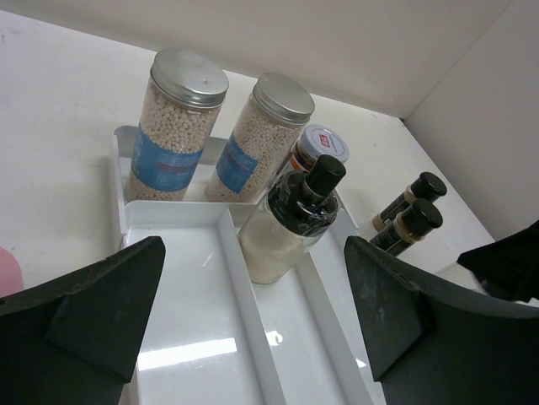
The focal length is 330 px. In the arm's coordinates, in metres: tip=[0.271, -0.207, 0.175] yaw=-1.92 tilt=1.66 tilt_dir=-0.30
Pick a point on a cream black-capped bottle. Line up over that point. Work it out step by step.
Cream black-capped bottle: pixel (429, 187)
Going straight down, the gripper lands at: (166, 363)
Gap right in the picture ~ 0.264 m
Gap up in the picture ~ 0.222 m
Picture right, in the arm's axes = (cos(yaw), sin(yaw)) = (cos(-1.92), sin(-1.92)) = (-0.342, -0.940)
Picture up, in the arm's axes = (-sin(yaw), cos(yaw)) = (0.940, -0.342)
Move = gap right * picture right + gap up * picture up = 0.264 * (-0.342, -0.940) + 0.222 * (0.940, -0.342) = (0.118, -0.324) m
Target = tip + move = (0.271, -0.207) + (0.118, -0.324) = (0.389, -0.531) m
Distance to move = sqrt(0.118**2 + (-0.324)**2) = 0.345 m
Already lined up (within 0.02 m)? 0.345 >= 0.02, so no
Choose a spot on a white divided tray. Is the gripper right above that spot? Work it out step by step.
White divided tray: pixel (229, 339)
Going straight down, the gripper lands at: (166, 363)
Gap right in the picture ~ 0.050 m
Gap up in the picture ~ 0.028 m
Picture right, in the arm's axes = (cos(yaw), sin(yaw)) = (cos(-1.92), sin(-1.92)) = (-0.342, -0.940)
Picture up, in the arm's axes = (-sin(yaw), cos(yaw)) = (0.940, -0.342)
Move = gap right * picture right + gap up * picture up = 0.050 * (-0.342, -0.940) + 0.028 * (0.940, -0.342) = (0.009, -0.057) m
Target = tip + move = (0.271, -0.207) + (0.009, -0.057) = (0.280, -0.264) m
Distance to move = sqrt(0.009**2 + (-0.057)**2) = 0.058 m
Lined up (within 0.02 m)? 0.058 >= 0.02, so no
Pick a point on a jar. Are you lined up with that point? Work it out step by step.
Jar: pixel (188, 86)
Going straight down, the gripper lands at: (166, 363)
Gap right in the picture ~ -0.051 m (measured in the arm's xy plane; from this camera angle, the point appears right of the landing spot)
Gap up in the picture ~ 0.131 m
Picture right, in the arm's axes = (cos(yaw), sin(yaw)) = (cos(-1.92), sin(-1.92)) = (-0.342, -0.940)
Picture up, in the arm's axes = (-sin(yaw), cos(yaw)) = (0.940, -0.342)
Move = gap right * picture right + gap up * picture up = -0.051 * (-0.342, -0.940) + 0.131 * (0.940, -0.342) = (0.141, 0.003) m
Target = tip + move = (0.271, -0.207) + (0.141, 0.003) = (0.412, -0.204) m
Distance to move = sqrt(0.141**2 + 0.003**2) = 0.141 m
Lined up (within 0.02 m)? 0.141 >= 0.02, so no
